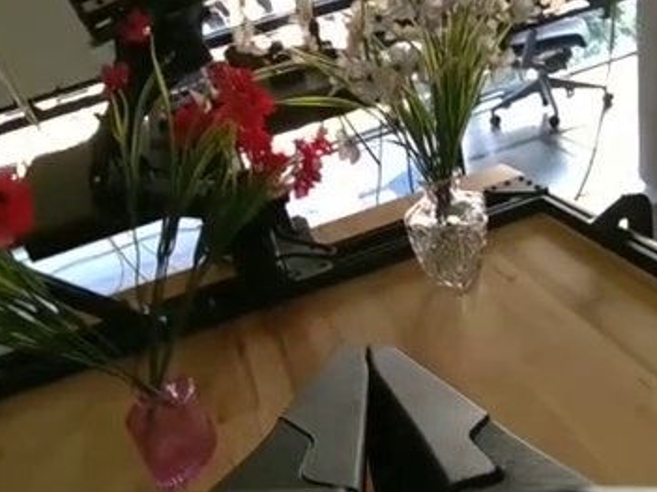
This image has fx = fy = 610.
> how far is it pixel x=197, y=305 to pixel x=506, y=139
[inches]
117.4 in.
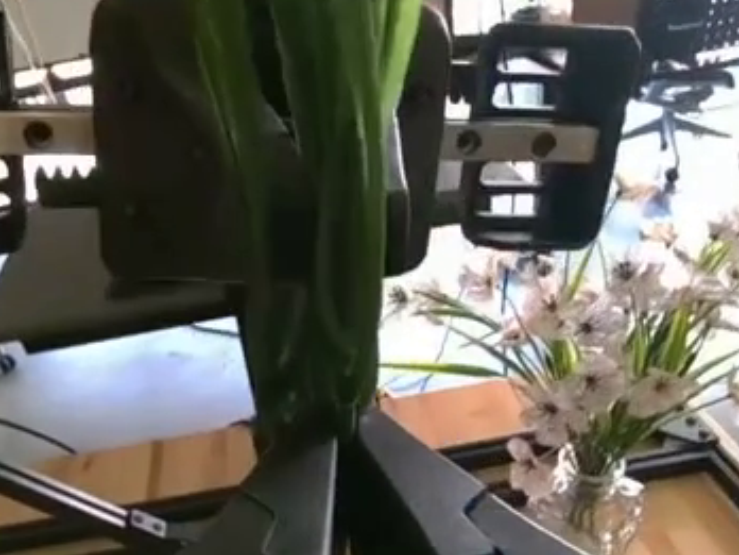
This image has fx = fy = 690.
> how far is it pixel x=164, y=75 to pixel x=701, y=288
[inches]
13.9 in.
